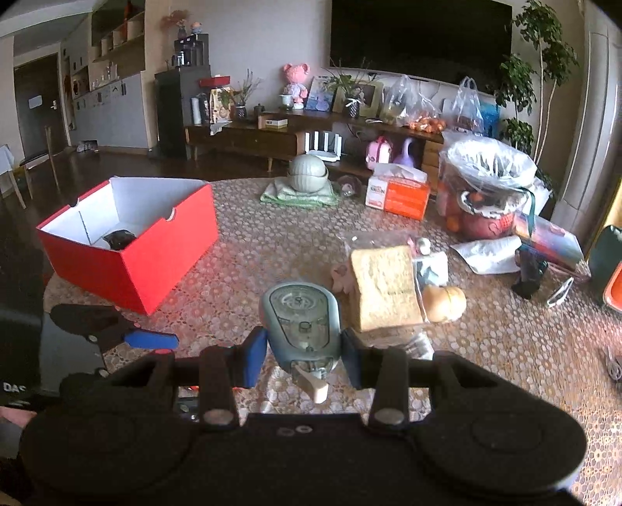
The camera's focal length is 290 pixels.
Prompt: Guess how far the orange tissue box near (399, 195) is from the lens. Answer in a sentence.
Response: The orange tissue box near (399, 195) has a depth from the camera of 0.574 metres.

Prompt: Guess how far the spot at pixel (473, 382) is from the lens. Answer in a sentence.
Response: The spot at pixel (473, 382) has a depth from the camera of 0.070 metres.

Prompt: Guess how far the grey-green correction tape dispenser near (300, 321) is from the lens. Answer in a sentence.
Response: The grey-green correction tape dispenser near (300, 321) has a depth from the camera of 0.138 metres.

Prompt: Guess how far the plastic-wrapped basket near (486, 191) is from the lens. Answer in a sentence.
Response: The plastic-wrapped basket near (486, 191) has a depth from the camera of 0.476 metres.

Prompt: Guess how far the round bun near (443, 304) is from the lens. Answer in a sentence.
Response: The round bun near (443, 304) has a depth from the camera of 0.331 metres.

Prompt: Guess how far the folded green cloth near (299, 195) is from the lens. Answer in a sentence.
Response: The folded green cloth near (299, 195) has a depth from the camera of 0.638 metres.

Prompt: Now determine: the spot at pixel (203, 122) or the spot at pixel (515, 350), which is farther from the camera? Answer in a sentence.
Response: Of the spot at pixel (203, 122) and the spot at pixel (515, 350), the one with the larger depth is the spot at pixel (203, 122).

